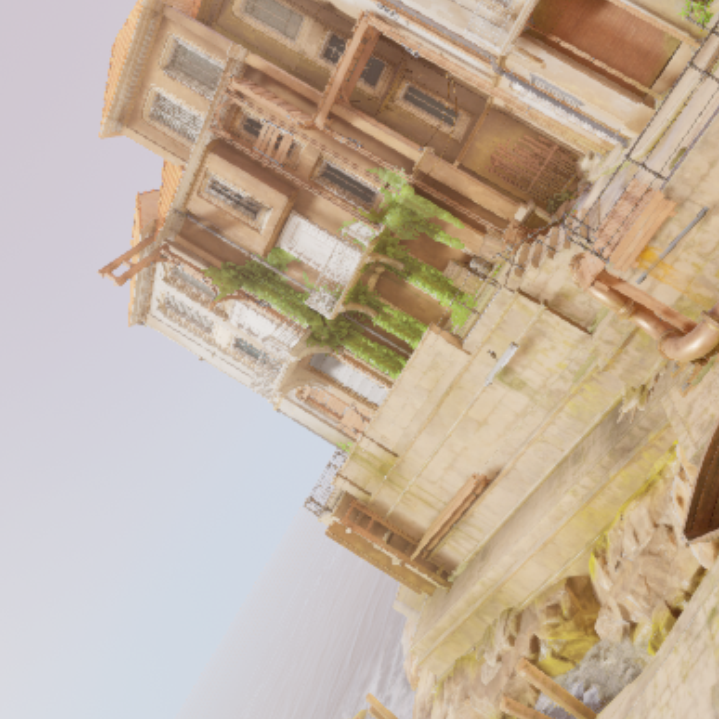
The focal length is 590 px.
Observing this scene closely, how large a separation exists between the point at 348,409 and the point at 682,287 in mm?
17858

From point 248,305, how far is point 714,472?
19385 mm

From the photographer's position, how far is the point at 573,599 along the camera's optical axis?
1804 centimetres

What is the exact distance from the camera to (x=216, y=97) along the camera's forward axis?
22605 millimetres

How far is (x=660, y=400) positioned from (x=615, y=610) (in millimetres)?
6051

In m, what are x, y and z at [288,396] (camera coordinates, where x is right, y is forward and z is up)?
(-3.38, 29.29, -1.64)

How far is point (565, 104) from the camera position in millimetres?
16710

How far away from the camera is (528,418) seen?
18.6 meters

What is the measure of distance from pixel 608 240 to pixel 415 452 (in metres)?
10.5

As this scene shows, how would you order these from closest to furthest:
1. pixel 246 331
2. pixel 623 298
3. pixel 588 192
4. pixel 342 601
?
1. pixel 623 298
2. pixel 588 192
3. pixel 246 331
4. pixel 342 601

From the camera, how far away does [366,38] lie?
21.3 m

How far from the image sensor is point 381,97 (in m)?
23.0

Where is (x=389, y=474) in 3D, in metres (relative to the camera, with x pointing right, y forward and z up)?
(1.10, 22.00, -4.02)

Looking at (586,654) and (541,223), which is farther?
(541,223)

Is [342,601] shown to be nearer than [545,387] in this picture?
No

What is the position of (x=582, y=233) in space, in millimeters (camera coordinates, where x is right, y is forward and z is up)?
(6130, 15814, 3515)

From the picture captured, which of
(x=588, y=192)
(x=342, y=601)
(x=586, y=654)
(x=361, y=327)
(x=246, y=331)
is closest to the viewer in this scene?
(x=586, y=654)

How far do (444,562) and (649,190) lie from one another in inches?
618

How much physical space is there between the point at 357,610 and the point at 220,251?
150 ft

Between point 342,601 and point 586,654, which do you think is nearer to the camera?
point 586,654

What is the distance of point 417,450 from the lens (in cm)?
2100

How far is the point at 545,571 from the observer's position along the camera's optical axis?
1886 centimetres

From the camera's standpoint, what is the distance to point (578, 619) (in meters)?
17.7
